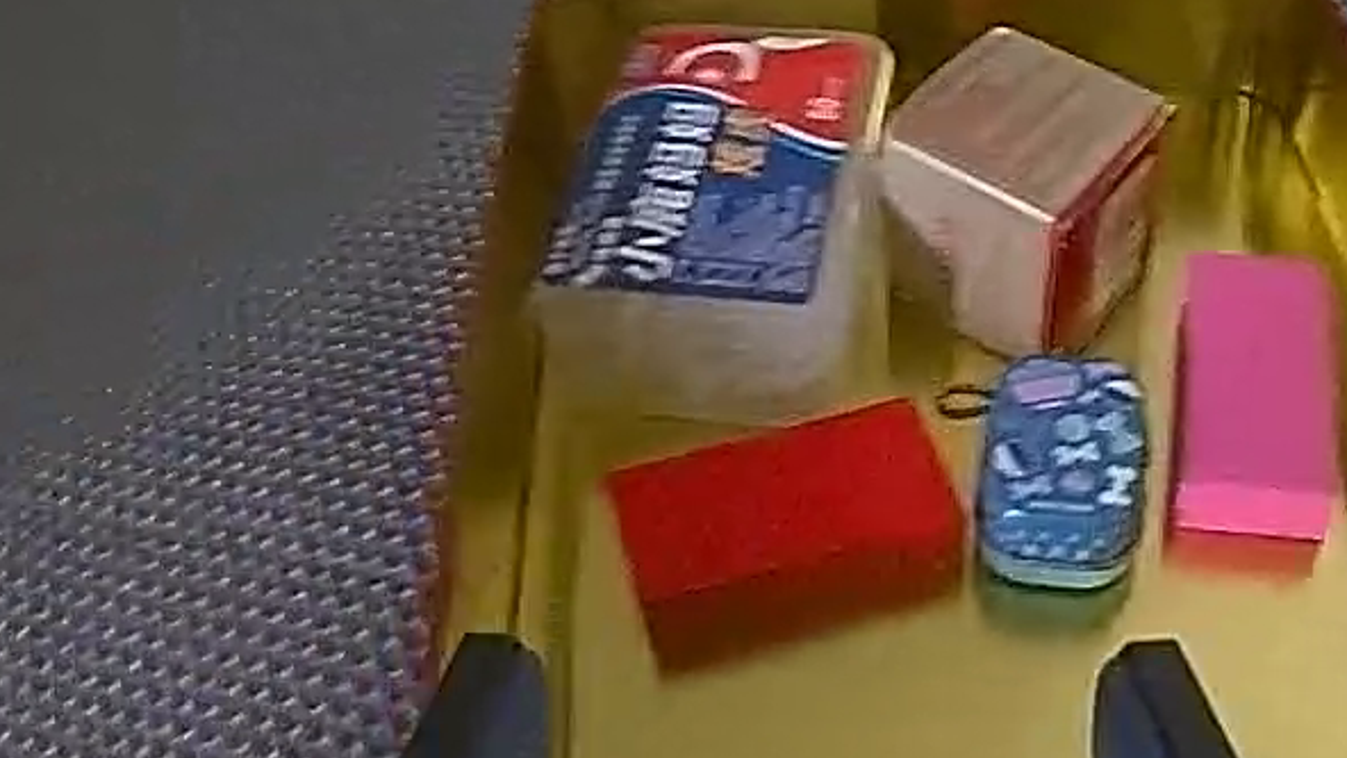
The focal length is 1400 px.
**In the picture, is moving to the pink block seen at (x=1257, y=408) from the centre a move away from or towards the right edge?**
towards

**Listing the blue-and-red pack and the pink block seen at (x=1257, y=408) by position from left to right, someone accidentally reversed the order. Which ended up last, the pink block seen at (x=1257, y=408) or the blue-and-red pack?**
the blue-and-red pack

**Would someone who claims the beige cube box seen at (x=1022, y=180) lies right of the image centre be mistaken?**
no

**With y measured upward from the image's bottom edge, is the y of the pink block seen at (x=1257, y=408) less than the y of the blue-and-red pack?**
yes

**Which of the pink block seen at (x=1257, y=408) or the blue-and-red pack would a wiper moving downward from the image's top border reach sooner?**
the blue-and-red pack

